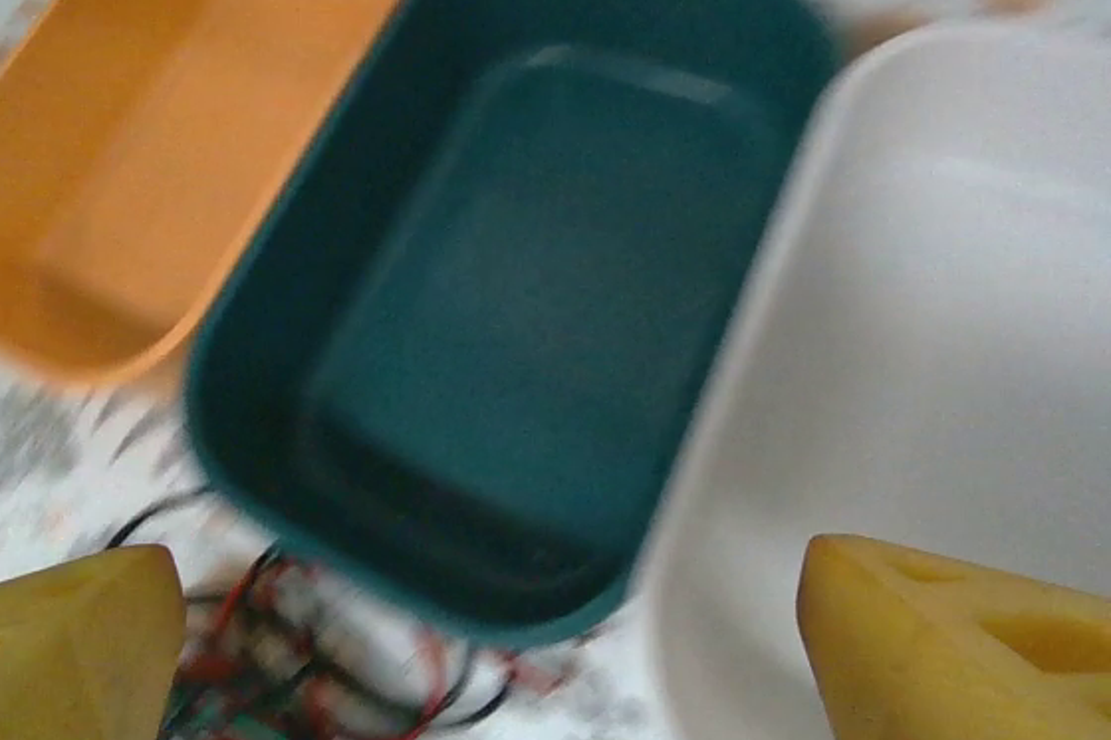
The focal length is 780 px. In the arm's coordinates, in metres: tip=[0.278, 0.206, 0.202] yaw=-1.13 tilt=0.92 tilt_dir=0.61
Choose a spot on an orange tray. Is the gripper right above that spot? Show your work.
Orange tray: at (90, 205)
Spot straight below the gripper: (592, 626)
Gap right in the picture: about -0.235 m
Gap up in the picture: about 0.196 m
Picture right, in the arm's axes = (cos(yaw), sin(yaw)) = (cos(-1.13), sin(-1.13)) = (0.427, -0.904)
Picture up, in the arm's axes = (-sin(yaw), cos(yaw)) = (0.904, 0.427)
Move = gap right * picture right + gap up * picture up = -0.235 * (0.427, -0.904) + 0.196 * (0.904, 0.427) = (0.077, 0.296) m
Goal = tip + move = (0.278, 0.206) + (0.077, 0.296) = (0.355, 0.502) m
Distance to move = sqrt(0.077^2 + 0.296^2) = 0.306 m
Lined up (within 0.02 m)? 0.306 >= 0.02, so no
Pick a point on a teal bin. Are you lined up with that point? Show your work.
Teal bin: at (457, 346)
Spot straight below the gripper: (592, 626)
Gap right in the picture: about -0.051 m
Gap up in the picture: about 0.106 m
Picture right, in the arm's axes = (cos(yaw), sin(yaw)) = (cos(-1.13), sin(-1.13)) = (0.427, -0.904)
Picture up, in the arm's axes = (-sin(yaw), cos(yaw)) = (0.904, 0.427)
Move = gap right * picture right + gap up * picture up = -0.051 * (0.427, -0.904) + 0.106 * (0.904, 0.427) = (0.074, 0.091) m
Goal = tip + move = (0.278, 0.206) + (0.074, 0.091) = (0.352, 0.297) m
Distance to move = sqrt(0.074^2 + 0.091^2) = 0.117 m
Lined up (within 0.02 m)? 0.117 >= 0.02, so no
